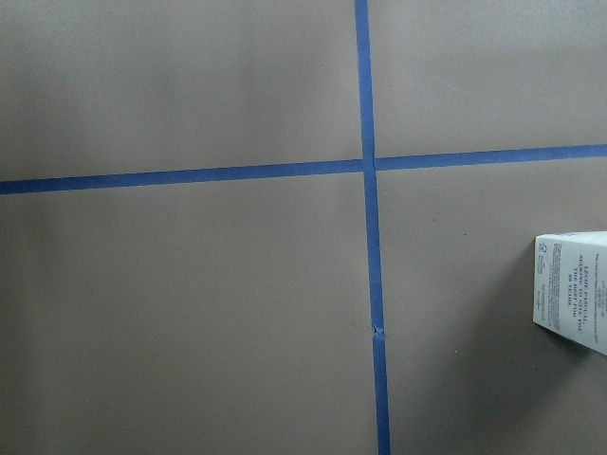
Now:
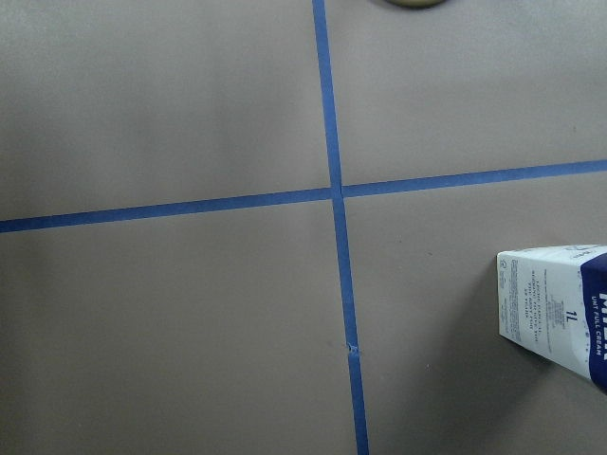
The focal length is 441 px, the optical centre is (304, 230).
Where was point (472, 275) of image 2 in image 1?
[508, 258]
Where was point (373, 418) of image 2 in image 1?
[396, 404]
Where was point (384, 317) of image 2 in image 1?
[413, 299]
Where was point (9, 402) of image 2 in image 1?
[13, 374]
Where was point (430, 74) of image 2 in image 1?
[475, 40]
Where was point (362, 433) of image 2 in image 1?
[384, 419]
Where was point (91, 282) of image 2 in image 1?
[102, 251]
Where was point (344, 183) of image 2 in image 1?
[377, 155]
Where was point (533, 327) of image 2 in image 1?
[577, 315]
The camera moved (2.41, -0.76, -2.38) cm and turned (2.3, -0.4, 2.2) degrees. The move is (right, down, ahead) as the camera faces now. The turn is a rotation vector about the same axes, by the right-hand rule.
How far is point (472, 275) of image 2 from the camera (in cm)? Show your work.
Match in image 1: (508, 258)
Lens distortion: small
Corrected for the turn = (508, 258) rotated by (-2.3, 0.4, -2.2) degrees = (514, 268)
Disparity in x = 514 - 472 = 42 px
Pixels from centre = 514 - 304 = 210 px
Depth = (focal length · move right - pixels from centre · move ahead) / disparity = (441 · 2.41 - 210 · (-2.38)) / 42 = (1062.81 - (-499.8)) / 42 = 1562.61 / 42 = 37.2 cm
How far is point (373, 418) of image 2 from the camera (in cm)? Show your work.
Match in image 1: (396, 404)
Lens distortion: small
Corrected for the turn = (396, 404) rotated by (-2.3, 0.4, -2.2) degrees = (408, 421)
Disparity in x = 408 - 373 = 35 px
Pixels from centre = 408 - 304 = 104 px
Depth = (focal length · move right - pixels from centre · move ahead) / disparity = (441 · 2.41 - 104 · (-2.38)) / 35 = (1062.81 - (-247.52)) / 35 = 1310.33 / 35 = 37.4 cm
